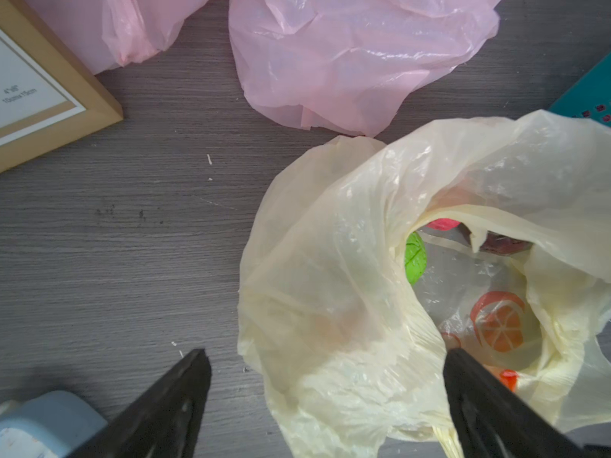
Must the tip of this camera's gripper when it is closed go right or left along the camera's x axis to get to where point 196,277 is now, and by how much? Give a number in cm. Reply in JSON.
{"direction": "left", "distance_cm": 10.3}

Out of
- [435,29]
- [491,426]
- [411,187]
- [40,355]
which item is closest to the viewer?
[491,426]

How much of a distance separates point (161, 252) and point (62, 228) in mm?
84

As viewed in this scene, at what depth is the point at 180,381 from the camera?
0.268ft

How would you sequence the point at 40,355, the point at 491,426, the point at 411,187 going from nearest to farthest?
the point at 491,426, the point at 411,187, the point at 40,355

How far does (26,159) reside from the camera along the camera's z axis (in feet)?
0.755

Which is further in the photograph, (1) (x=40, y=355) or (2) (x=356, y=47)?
(1) (x=40, y=355)

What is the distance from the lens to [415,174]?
0.125 metres

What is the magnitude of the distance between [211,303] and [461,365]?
0.206 m

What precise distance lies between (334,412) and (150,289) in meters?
0.186

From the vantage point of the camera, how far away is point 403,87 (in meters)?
0.205

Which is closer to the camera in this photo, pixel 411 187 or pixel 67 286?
pixel 411 187

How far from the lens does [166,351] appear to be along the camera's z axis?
23.2 centimetres

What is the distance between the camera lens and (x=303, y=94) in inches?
8.49

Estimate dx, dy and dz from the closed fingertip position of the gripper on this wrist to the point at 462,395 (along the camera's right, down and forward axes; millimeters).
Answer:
(46, 3, -14)

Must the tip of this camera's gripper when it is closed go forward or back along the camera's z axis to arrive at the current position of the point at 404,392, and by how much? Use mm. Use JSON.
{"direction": "forward", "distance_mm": 42}

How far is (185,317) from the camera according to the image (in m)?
0.235

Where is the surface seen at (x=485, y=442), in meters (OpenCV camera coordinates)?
(0.054, 0.060, 0.075)

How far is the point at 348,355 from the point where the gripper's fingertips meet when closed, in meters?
0.039

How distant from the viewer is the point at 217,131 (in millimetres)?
249

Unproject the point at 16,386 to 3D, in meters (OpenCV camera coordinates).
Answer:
(-0.232, 0.118, 0.224)

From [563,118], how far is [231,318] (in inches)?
10.65

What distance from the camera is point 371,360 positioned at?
0.132 m

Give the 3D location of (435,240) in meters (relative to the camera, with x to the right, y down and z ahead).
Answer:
(0.131, 0.010, 0.250)

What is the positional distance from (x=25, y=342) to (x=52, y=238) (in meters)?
0.081

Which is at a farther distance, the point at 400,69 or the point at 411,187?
the point at 400,69

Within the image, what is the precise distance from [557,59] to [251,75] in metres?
0.354
